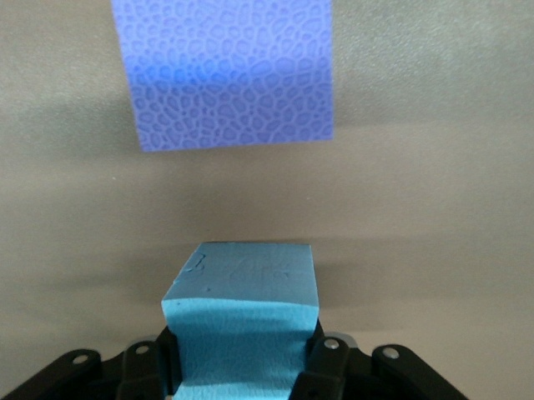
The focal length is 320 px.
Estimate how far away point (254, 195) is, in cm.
16.2
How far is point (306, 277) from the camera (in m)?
0.137
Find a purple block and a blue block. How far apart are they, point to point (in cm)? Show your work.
Purple block: at (225, 72), depth ≈ 8.9 cm
Blue block: at (239, 304), depth ≈ 11.8 cm
Gap in the image plane ≈ 7.4 cm
Depth gap = 11.8 - 8.9 = 2.9 cm
Distance = √(gap in the image plane² + depth gap²) = √(7.4² + 2.9²) = 7.9 cm
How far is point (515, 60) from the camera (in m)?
0.135
